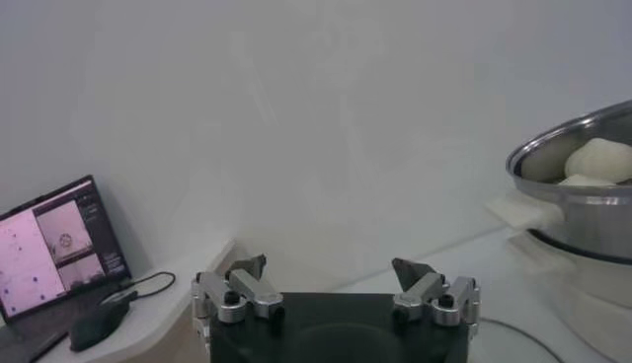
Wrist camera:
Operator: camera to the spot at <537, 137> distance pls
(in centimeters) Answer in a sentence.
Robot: From where the picture was taken, the spot at <537, 137> is about 44.6 centimeters away.
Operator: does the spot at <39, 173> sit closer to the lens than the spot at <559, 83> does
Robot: no
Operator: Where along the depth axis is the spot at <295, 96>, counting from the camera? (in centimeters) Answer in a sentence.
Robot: The image puts the spot at <295, 96> at a depth of 66.5 centimeters.
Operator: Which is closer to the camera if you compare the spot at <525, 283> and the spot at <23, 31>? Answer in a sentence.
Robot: Between the spot at <23, 31> and the spot at <525, 283>, the nearer to the camera turns out to be the spot at <525, 283>.
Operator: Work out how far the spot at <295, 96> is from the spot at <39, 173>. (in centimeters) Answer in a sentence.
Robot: The spot at <295, 96> and the spot at <39, 173> sit about 64.2 centimeters from each other.
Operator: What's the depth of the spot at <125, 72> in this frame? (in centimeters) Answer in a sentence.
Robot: From the look of it, the spot at <125, 72> is 69.0 centimeters from the camera.
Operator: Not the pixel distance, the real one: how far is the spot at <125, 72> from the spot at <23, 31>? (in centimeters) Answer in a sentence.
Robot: The spot at <23, 31> lies at a distance from the spot at <125, 72> of about 23.8 centimeters.
